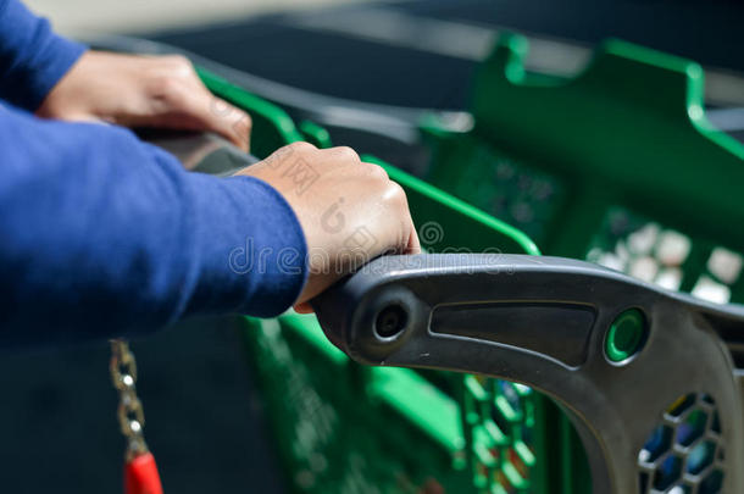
> How wide should I open the fingers to get around the metal chain, in meters?
0.012 m
> Give me the longest visible dimension of the green circular button. Report lengths in meters.
0.033 m
